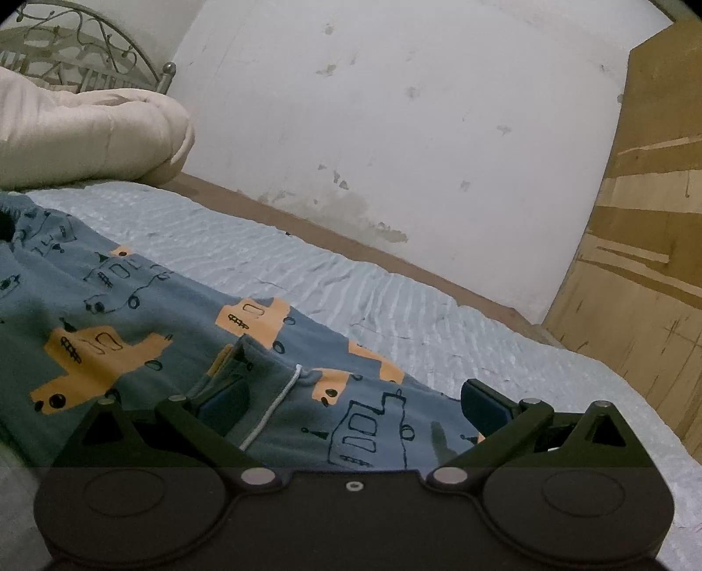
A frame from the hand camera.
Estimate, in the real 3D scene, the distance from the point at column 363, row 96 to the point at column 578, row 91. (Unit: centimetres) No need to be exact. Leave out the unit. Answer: 106
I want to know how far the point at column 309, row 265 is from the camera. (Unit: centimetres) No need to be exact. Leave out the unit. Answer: 46
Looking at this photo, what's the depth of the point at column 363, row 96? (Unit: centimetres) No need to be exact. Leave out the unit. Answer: 124
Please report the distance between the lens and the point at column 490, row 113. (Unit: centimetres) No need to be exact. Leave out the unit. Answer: 118
